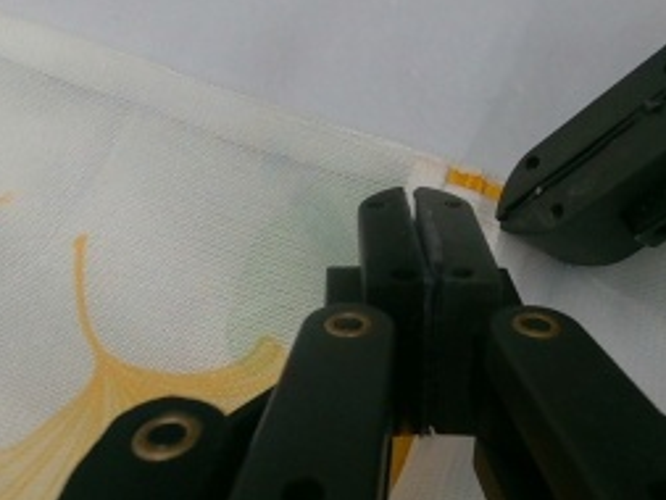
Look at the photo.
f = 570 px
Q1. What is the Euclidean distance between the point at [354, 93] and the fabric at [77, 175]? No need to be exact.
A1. 6 cm.

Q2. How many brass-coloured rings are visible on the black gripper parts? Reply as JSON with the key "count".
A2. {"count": 3}

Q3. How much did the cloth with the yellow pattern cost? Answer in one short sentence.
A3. I can't tell what the cloth cost from this photo.

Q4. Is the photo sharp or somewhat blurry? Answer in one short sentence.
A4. The photo is somewhat soft and blurry, without crisp fine detail.

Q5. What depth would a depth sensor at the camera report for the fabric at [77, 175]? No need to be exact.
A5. 13 cm.

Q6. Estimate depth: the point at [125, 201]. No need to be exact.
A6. 13 cm.

